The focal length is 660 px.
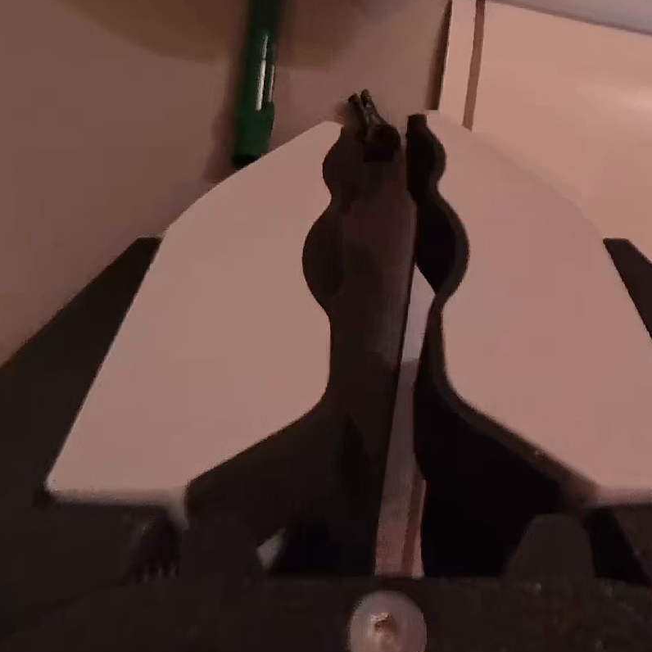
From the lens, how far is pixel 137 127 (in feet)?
0.459

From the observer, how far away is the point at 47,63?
13.8 centimetres

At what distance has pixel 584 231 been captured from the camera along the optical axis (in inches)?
3.61

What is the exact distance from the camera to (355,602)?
0.057 m

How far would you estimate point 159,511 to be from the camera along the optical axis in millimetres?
69
